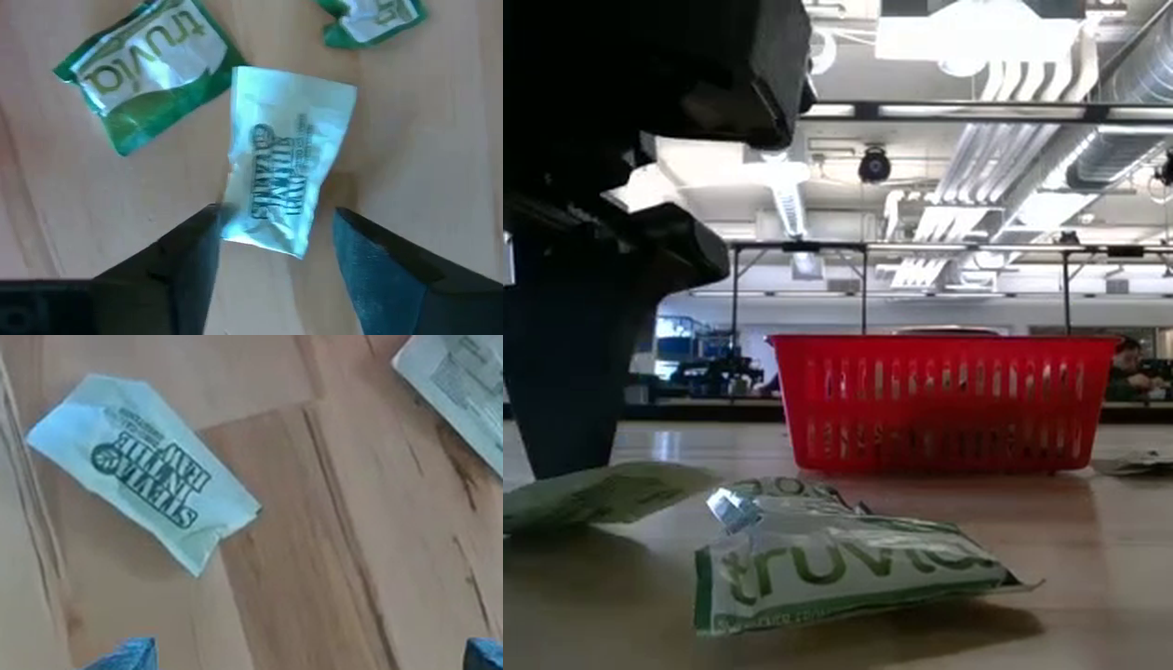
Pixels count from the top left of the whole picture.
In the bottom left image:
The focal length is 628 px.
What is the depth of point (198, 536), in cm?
17.9
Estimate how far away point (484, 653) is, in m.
0.099
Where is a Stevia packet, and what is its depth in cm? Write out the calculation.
Position in the image: (148, 468)
Opposite edges: (67, 396), (229, 535)
Size in pixels = sqrt((229 - 67)^2 + (535 - 396)^2) = 213 px
Actual size ≈ 5.9 cm
Depth = focal length * actual size / size in pixels = 628 * 5.9 / 213 = 17.4 cm
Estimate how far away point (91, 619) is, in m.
0.178
